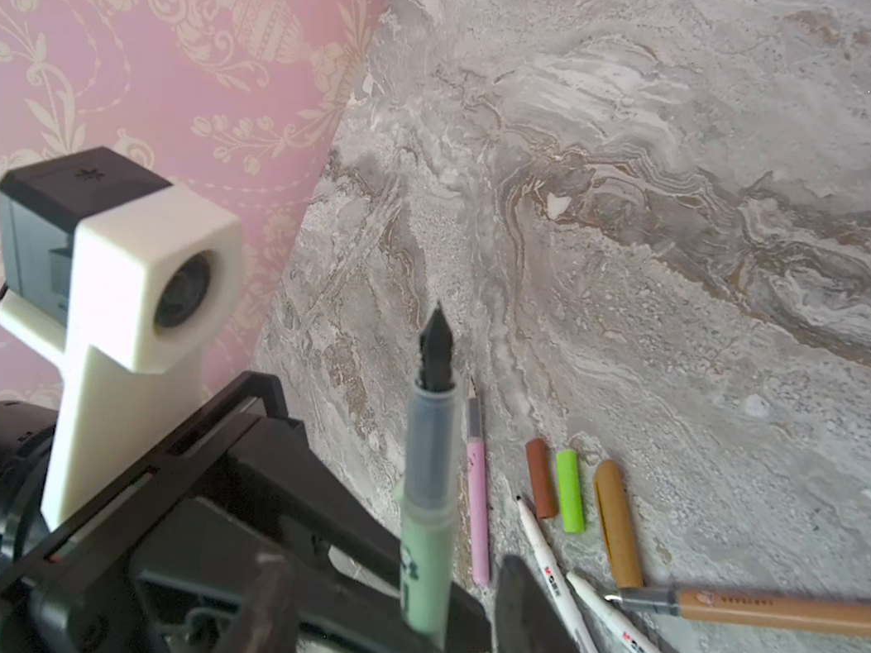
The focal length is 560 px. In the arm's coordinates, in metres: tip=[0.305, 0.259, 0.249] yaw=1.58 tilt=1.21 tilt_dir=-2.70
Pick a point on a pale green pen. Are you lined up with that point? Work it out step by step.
Pale green pen: pixel (428, 498)
Spot straight below the gripper: (814, 621)
Gap right in the picture: about -0.002 m
Gap up in the picture: about 0.016 m
Picture right, in the arm's axes = (cos(yaw), sin(yaw)) = (cos(1.58), sin(1.58)) = (-0.009, 1.000)
Picture up, in the arm's axes = (-sin(yaw), cos(yaw)) = (-1.000, -0.009)
Move = gap right * picture right + gap up * picture up = -0.002 * (-0.009, 1.000) + 0.016 * (-1.000, -0.009) = (-0.016, -0.002) m
Target = tip + move = (0.305, 0.259) + (-0.016, -0.002) = (0.289, 0.257) m
Length of the move = sqrt((-0.016)^2 + (-0.002)^2) = 0.016 m
Lined up (within 0.02 m)? 0.016 < 0.02, so yes
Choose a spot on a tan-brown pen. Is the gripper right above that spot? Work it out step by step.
Tan-brown pen: pixel (698, 604)
Spot straight below the gripper: (814, 621)
Gap right in the picture: about -0.043 m
Gap up in the picture: about 0.007 m
Picture right, in the arm's axes = (cos(yaw), sin(yaw)) = (cos(1.58), sin(1.58)) = (-0.009, 1.000)
Picture up, in the arm's axes = (-sin(yaw), cos(yaw)) = (-1.000, -0.009)
Move = gap right * picture right + gap up * picture up = -0.043 * (-0.009, 1.000) + 0.007 * (-1.000, -0.009) = (-0.007, -0.043) m
Target = tip + move = (0.305, 0.259) + (-0.007, -0.043) = (0.298, 0.216) m
Length of the move = sqrt((-0.007)^2 + (-0.043)^2) = 0.044 m
Lined up (within 0.02 m)? 0.044 >= 0.02, so no
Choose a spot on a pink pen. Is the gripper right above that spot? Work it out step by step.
Pink pen: pixel (478, 470)
Spot straight below the gripper: (814, 621)
Gap right in the picture: about -0.166 m
Gap up in the picture: about 0.085 m
Picture right, in the arm's axes = (cos(yaw), sin(yaw)) = (cos(1.58), sin(1.58)) = (-0.009, 1.000)
Picture up, in the arm's axes = (-sin(yaw), cos(yaw)) = (-1.000, -0.009)
Move = gap right * picture right + gap up * picture up = -0.166 * (-0.009, 1.000) + 0.085 * (-1.000, -0.009) = (-0.084, -0.167) m
Target = tip + move = (0.305, 0.259) + (-0.084, -0.167) = (0.221, 0.092) m
Length of the move = sqrt((-0.084)^2 + (-0.167)^2) = 0.187 m
Lined up (within 0.02 m)? 0.187 >= 0.02, so no
